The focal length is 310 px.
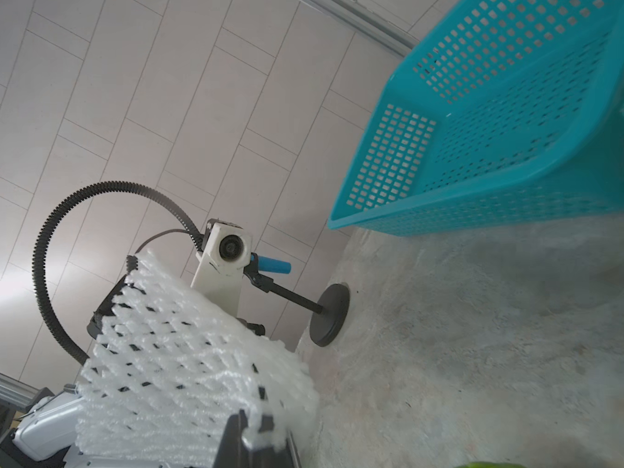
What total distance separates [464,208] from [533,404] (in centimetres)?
14.6

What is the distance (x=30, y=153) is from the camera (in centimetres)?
59.0

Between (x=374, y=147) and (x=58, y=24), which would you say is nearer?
(x=374, y=147)

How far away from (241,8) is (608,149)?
68.1 centimetres

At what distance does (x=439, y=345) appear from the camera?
0.348 meters

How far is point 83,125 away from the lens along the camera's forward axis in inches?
24.09

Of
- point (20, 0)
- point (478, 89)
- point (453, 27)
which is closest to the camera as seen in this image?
point (453, 27)

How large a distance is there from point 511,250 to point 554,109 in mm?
142

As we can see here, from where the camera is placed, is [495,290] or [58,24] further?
[58,24]

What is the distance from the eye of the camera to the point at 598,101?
0.187 metres

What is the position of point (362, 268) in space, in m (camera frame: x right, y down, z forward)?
(0.084, 0.059, 0.580)

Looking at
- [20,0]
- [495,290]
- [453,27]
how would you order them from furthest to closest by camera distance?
[20,0], [453,27], [495,290]

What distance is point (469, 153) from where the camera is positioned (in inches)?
17.79

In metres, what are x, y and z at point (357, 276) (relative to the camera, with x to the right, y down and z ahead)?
(0.075, 0.074, 0.584)

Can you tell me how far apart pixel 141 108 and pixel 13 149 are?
30.1 centimetres

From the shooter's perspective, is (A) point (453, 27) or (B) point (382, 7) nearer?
(A) point (453, 27)

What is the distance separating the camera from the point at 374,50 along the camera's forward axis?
2.410 feet

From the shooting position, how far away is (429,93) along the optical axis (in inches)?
20.68

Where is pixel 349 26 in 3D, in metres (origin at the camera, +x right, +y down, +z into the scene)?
(0.071, -0.413, 0.714)

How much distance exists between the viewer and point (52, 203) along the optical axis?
1.997 feet

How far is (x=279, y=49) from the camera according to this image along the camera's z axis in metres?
0.690

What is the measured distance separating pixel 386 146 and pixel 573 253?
0.300 meters

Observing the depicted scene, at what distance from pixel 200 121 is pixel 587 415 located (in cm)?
69.6
